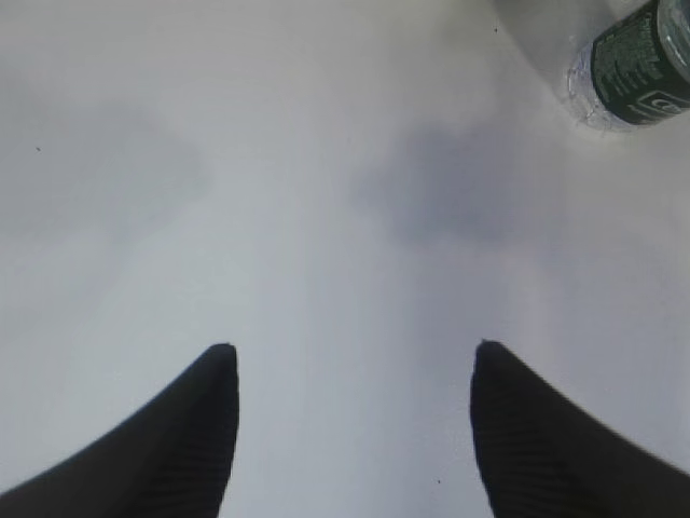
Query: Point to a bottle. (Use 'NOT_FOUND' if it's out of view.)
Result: (636, 65)
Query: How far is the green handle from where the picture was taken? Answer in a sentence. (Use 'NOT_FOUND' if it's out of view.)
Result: NOT_FOUND
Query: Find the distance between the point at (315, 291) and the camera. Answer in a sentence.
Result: Measured from the camera, the point at (315, 291) is 29.2 cm away.
